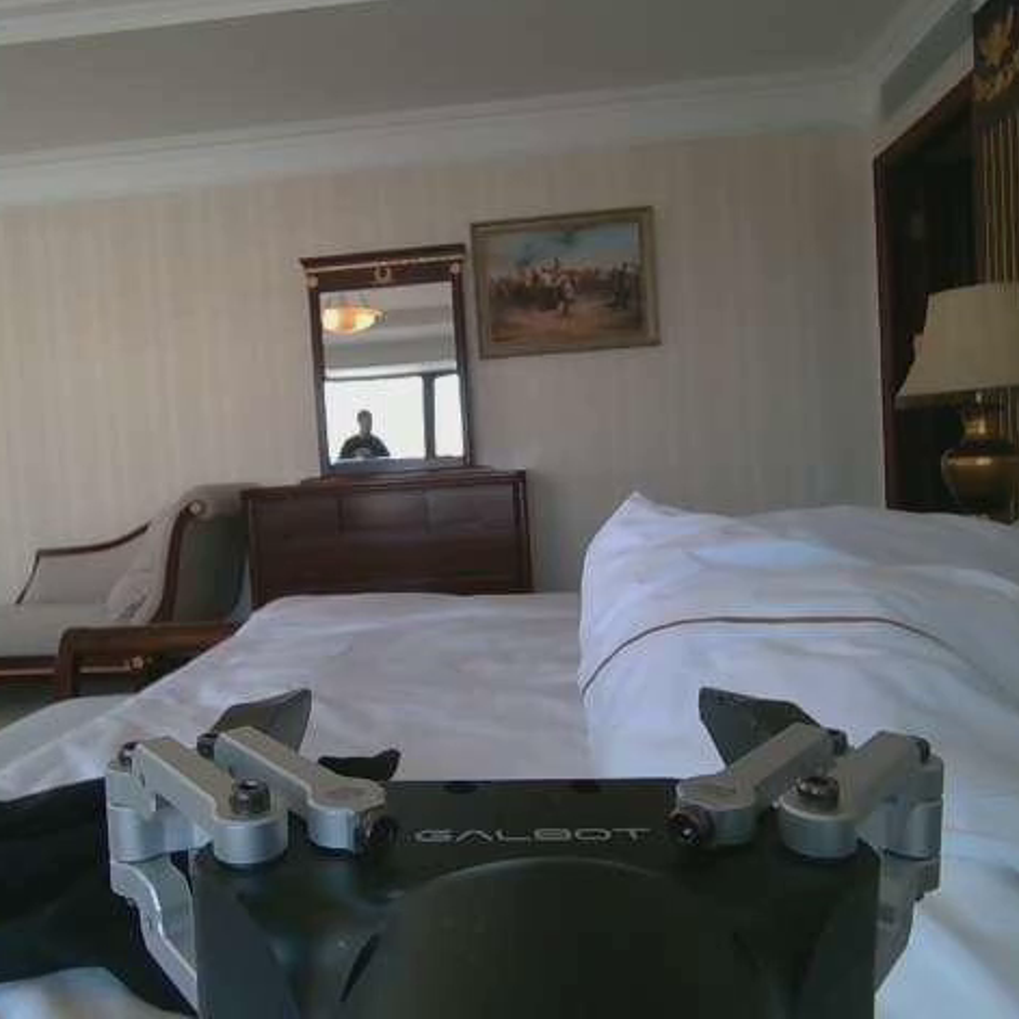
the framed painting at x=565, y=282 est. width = 0.764 m
